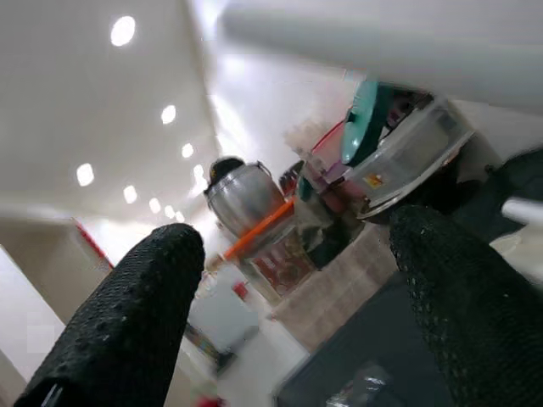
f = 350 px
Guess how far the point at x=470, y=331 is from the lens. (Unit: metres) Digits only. 0.064
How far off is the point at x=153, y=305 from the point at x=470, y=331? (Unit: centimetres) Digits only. 6.0
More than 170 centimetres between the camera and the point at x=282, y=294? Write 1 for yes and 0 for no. 0
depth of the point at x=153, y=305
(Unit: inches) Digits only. 2.6
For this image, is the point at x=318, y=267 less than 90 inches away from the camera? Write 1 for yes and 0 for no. 1
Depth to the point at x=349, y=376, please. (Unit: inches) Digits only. 21.4
